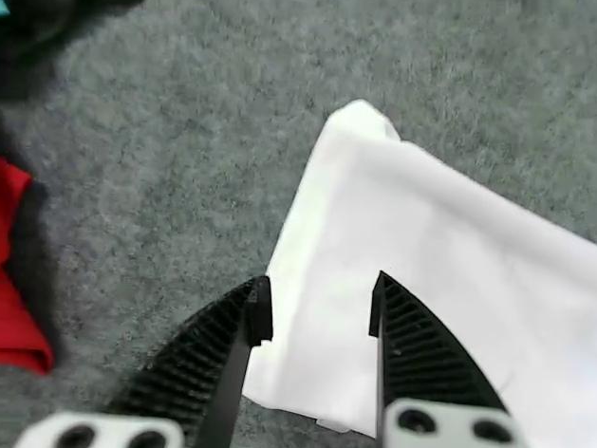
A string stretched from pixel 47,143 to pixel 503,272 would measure 230 mm.
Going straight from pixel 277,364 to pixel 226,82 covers 135 mm.
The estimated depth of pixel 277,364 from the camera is 197 mm.
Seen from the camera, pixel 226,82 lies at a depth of 206 mm.
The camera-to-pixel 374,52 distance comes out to 212 mm.
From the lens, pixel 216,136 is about 206 mm away.
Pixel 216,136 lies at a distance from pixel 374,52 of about 88 mm.
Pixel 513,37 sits 219 mm from the camera.
